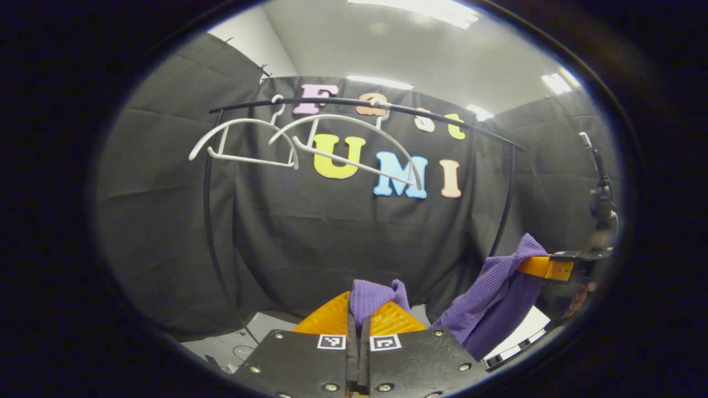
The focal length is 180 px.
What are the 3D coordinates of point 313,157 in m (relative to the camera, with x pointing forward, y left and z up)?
(0.999, 0.250, 0.299)

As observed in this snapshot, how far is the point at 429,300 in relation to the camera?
1.15m

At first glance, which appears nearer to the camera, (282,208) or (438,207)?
(282,208)

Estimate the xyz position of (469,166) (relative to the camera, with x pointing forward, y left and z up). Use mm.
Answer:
(1148, -889, 315)

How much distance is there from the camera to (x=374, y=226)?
1021 mm

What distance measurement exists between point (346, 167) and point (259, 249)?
30.10 inches

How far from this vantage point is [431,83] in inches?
83.97

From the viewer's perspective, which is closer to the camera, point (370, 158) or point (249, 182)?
point (249, 182)

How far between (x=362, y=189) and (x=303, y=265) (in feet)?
2.02

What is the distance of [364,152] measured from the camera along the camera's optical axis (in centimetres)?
106.8

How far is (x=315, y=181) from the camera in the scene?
38.79 inches

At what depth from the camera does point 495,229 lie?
0.86m

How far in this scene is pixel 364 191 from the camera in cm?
103.1

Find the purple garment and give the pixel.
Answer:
[487,310]

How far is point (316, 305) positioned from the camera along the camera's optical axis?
3.041ft

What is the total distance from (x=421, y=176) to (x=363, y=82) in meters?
0.94

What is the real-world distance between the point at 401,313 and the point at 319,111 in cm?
124.6

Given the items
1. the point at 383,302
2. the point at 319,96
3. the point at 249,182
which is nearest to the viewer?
the point at 383,302
